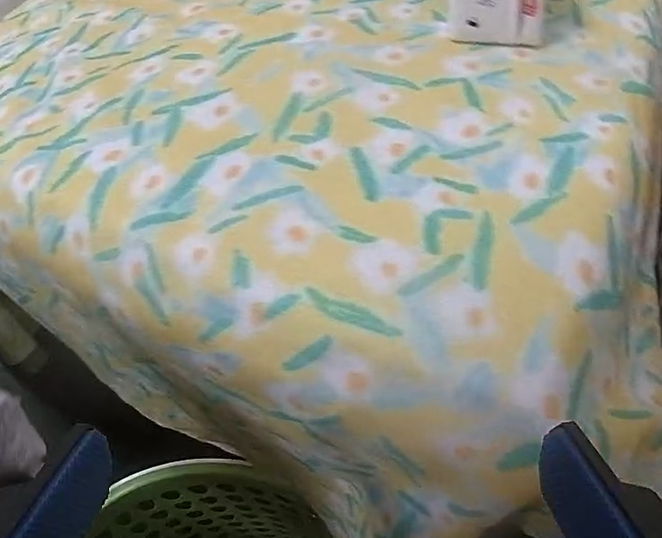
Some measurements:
depth reading for the spot at pixel 291,401:
0.17 meters
distance camera to the spot at pixel 196,351:
0.18 meters
depth order the spot at pixel 140,361 vs the spot at pixel 436,253 - farther:
the spot at pixel 140,361
